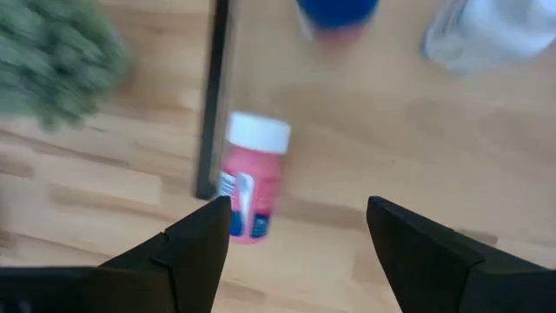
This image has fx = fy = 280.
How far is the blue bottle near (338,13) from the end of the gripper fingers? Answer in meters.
roughly 0.082 m
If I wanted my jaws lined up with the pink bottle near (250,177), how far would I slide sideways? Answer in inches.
1.0 in left.
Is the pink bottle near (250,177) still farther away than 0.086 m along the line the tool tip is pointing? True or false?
false
